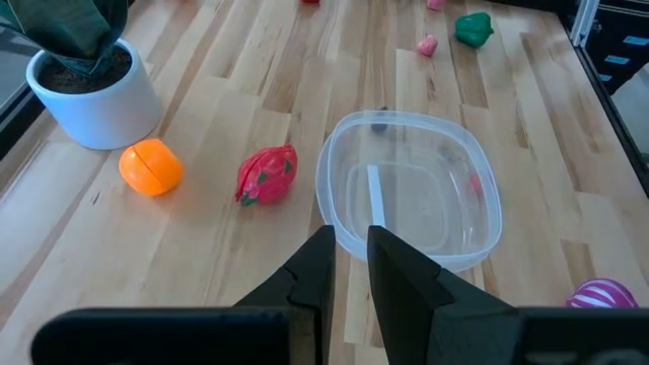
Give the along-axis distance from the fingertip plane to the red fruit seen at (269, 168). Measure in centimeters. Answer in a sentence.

In the gripper's forward direction, the gap from the tips to the red fruit seen at (269, 168) measures 19.3 centimeters.

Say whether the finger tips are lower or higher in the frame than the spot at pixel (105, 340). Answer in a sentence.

The finger tips are higher in the frame.

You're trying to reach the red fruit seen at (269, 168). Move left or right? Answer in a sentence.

The red fruit seen at (269, 168) is positioned to the gripper's left.

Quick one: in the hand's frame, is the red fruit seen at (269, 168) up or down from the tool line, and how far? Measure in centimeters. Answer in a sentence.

For the arm to point straight at the red fruit seen at (269, 168), its up/down shift in the gripper's own frame is 3.2 centimeters down.

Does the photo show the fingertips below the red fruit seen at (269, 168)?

Yes.

